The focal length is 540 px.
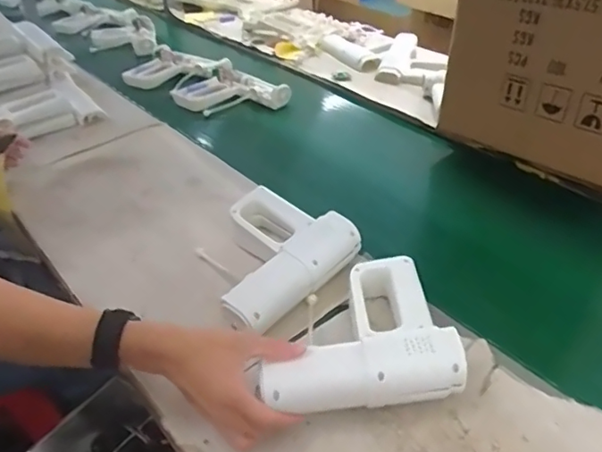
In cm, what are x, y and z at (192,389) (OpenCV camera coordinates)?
(-10.6, 15.9, 52.7)

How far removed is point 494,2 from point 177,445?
0.791 meters

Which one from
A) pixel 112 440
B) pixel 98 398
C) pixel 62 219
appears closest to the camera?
pixel 62 219

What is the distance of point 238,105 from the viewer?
126.4 cm

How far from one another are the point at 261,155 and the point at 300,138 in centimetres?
11.1

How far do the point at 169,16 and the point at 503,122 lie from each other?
1526 mm

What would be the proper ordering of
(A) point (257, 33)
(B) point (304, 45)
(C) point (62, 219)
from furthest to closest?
(A) point (257, 33), (B) point (304, 45), (C) point (62, 219)

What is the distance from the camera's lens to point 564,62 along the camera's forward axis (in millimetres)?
805

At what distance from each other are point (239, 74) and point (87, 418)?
0.842 meters

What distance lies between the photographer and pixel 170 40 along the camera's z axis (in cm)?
212.9

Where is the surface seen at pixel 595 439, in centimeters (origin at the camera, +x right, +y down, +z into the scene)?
(28.7, 20.9, 52.9)

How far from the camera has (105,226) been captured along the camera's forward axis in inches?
34.96

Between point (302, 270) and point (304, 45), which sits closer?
point (302, 270)

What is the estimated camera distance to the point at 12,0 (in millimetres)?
2430

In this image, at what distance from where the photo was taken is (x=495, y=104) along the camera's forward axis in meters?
0.938

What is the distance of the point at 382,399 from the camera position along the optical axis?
554 mm

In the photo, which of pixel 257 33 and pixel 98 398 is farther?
pixel 257 33

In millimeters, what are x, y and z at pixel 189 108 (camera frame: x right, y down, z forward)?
(-262, -277, 1279)

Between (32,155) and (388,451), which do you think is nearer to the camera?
(388,451)

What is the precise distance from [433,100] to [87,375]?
35.87 inches

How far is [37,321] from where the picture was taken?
0.532 meters

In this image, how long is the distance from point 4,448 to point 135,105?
2.567ft

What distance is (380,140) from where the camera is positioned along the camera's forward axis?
1247mm
